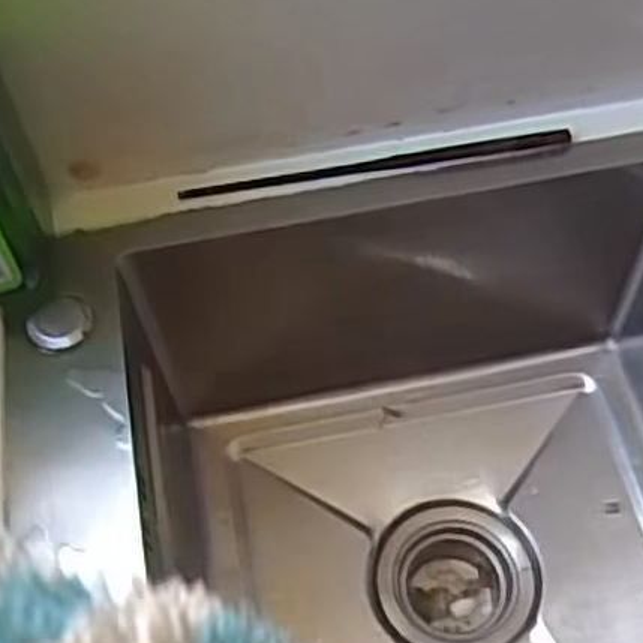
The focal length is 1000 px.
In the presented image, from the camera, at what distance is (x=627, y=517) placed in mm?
706

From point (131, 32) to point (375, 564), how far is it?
0.395 meters

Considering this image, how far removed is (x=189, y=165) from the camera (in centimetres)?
61.6

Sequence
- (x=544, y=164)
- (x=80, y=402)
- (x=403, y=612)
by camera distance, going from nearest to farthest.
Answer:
1. (x=80, y=402)
2. (x=544, y=164)
3. (x=403, y=612)

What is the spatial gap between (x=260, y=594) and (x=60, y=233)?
0.279 metres

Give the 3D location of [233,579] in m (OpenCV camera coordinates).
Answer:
(-0.061, 0.179, 0.688)

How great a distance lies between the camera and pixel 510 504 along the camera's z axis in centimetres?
72.4

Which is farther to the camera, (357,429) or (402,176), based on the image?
(357,429)

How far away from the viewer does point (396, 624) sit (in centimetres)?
68.2

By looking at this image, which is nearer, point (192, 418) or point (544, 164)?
point (544, 164)

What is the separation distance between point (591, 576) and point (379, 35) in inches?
15.34

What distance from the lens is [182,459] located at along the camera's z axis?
2.405 ft

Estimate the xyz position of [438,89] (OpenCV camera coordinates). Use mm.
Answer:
(72, -142, 610)

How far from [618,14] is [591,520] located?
34.6cm

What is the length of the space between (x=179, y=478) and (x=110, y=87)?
293 mm

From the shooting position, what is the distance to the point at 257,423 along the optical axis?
2.446ft

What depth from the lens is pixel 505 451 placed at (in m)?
0.742

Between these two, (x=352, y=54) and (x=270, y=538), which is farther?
(x=270, y=538)

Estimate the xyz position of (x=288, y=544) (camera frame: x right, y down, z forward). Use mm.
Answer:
(-24, 160, 710)

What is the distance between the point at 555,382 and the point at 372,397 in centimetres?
14.1

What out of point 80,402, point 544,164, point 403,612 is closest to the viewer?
point 80,402

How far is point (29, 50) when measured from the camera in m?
0.542

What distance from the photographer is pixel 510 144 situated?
62.5cm
